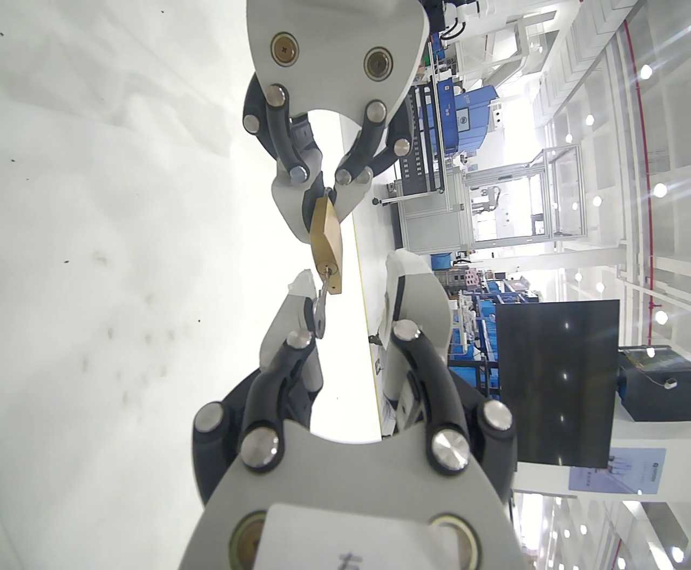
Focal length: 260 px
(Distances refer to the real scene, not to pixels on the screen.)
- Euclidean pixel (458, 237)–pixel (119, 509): 321 centimeters
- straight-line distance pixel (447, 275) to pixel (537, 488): 370 centimeters
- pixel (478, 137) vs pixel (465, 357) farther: Pixel (478, 137)
